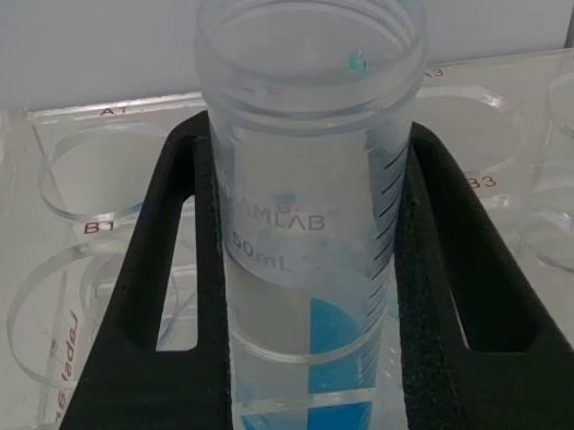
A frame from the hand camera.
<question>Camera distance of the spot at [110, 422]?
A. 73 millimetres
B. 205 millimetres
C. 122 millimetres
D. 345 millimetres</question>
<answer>A.</answer>
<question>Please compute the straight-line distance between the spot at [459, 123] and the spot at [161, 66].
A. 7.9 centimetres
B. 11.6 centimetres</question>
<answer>B.</answer>
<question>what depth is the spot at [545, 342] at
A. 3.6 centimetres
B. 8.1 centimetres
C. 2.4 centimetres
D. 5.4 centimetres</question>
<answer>B.</answer>
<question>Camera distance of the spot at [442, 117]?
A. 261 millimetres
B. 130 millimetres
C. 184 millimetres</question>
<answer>A.</answer>
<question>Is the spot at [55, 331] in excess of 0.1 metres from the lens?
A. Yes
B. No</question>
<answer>A.</answer>
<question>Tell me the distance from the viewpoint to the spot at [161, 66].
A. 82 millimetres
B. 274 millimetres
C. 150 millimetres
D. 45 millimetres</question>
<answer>B.</answer>
